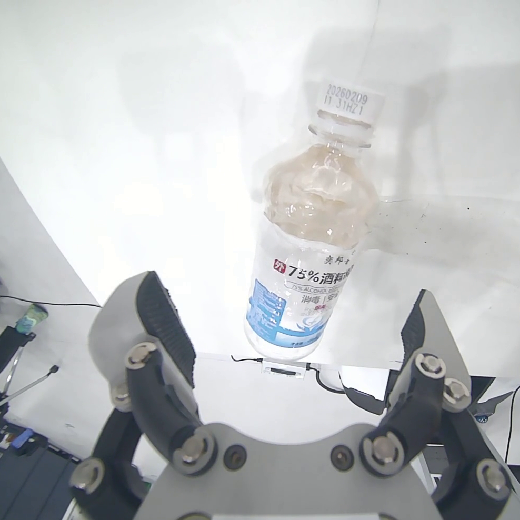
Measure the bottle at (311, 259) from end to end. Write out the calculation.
True size ≈ 16.5 cm
Edges: (296, 359), (339, 84)
Size in pixels = sqrt((339 - 296)^2 + (359 - 84)^2) = 278 px
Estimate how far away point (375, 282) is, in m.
0.215
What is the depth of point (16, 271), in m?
1.249
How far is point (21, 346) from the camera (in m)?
1.393
